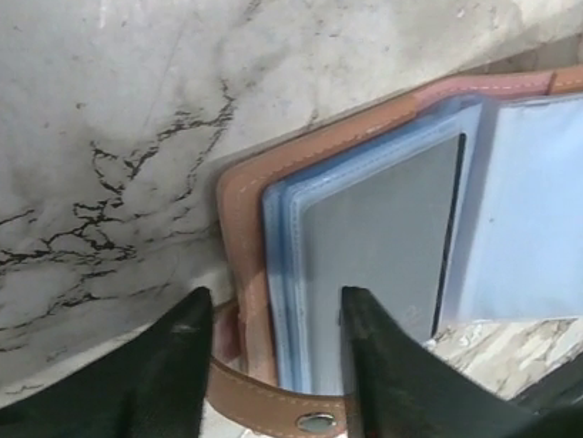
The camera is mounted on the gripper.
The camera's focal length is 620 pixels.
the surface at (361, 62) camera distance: 14.3 centimetres
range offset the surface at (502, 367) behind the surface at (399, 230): 14.7 centimetres
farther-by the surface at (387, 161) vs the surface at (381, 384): 6.4 centimetres
